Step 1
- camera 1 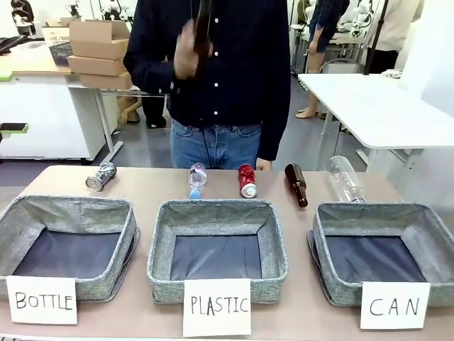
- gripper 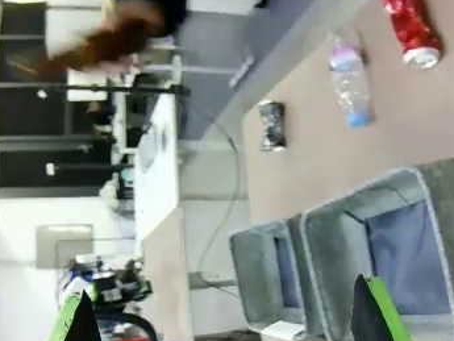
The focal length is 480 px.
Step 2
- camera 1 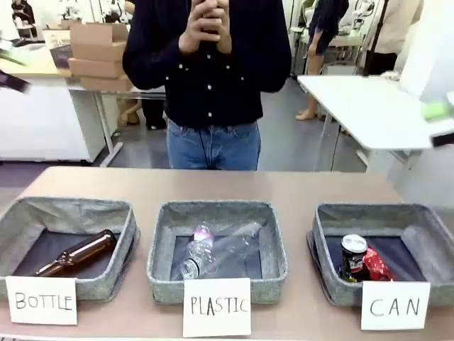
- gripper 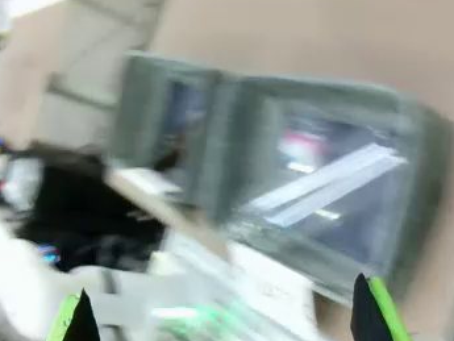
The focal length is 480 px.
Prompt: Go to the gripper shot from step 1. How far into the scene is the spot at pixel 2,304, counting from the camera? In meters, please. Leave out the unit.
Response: 4.97

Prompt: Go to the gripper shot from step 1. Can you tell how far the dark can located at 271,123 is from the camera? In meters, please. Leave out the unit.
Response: 1.03

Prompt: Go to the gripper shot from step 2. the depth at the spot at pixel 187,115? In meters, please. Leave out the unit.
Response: 0.88

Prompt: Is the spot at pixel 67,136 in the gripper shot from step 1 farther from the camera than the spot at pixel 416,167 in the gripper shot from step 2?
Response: Yes.

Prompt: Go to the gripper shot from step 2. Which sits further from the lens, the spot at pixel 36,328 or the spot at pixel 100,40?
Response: spot at pixel 100,40

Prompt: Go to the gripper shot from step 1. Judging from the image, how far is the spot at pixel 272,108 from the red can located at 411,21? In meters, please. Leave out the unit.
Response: 0.47

